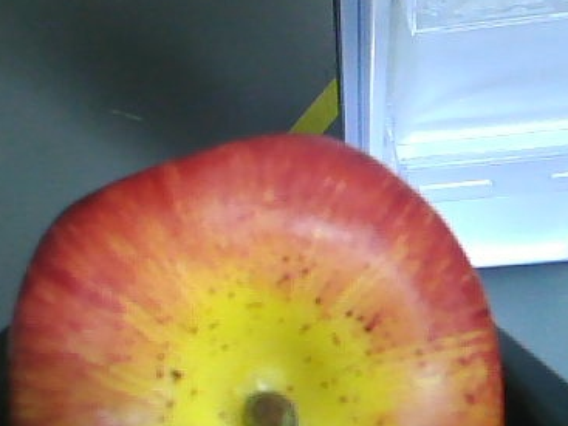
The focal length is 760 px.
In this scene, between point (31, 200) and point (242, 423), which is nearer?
point (242, 423)

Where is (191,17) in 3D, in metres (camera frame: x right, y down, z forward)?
(-0.190, -0.400, 1.542)

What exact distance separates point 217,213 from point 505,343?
4.5 centimetres

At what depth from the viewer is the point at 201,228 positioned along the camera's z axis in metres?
0.10

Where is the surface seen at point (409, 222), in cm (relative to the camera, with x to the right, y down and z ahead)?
(1.7, 0.1, 10.4)

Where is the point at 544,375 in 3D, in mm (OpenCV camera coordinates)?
(34, 21, 103)

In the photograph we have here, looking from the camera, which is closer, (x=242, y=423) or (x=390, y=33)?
(x=242, y=423)

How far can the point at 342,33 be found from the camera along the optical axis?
693mm

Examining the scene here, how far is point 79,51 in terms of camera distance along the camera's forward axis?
5.028 feet

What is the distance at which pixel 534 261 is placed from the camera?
111.1 centimetres

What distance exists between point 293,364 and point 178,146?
1.32 metres

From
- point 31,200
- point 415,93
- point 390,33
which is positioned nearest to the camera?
point 390,33

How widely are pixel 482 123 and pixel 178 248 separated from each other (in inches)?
29.90

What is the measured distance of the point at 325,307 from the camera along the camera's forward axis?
9.7 cm

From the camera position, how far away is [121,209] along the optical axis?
99 mm

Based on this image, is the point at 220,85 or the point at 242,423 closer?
the point at 242,423

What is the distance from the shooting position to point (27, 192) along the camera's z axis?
1375 millimetres

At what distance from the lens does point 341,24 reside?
68.4 centimetres

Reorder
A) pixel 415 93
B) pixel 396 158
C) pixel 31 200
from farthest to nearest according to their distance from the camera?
pixel 31 200 > pixel 396 158 > pixel 415 93

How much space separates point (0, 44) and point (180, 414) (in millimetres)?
1631

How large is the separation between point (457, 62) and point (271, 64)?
2.529ft

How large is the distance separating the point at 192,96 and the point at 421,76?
0.77m

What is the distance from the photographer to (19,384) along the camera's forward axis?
9.1 cm
